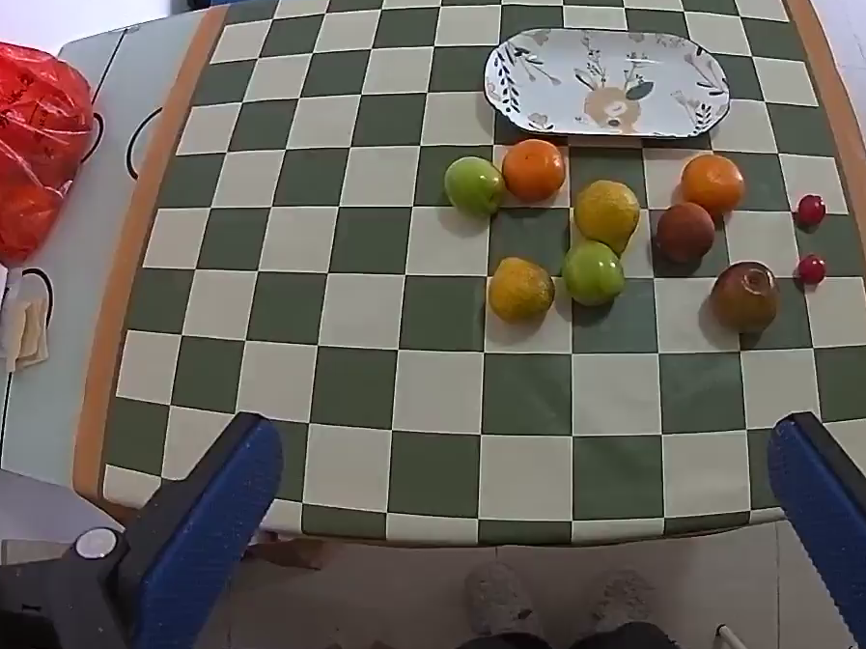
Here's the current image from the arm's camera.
The bare plate at [518, 91] vs the cloth at [364, 323]: smaller in real life is the bare plate.
the on-screen vertical direction for getting the cloth at [364, 323] to the bare plate at [518, 91] is up
Horizontal move in the image needed to bring the cloth at [364, 323] to the bare plate at [518, 91]: right.
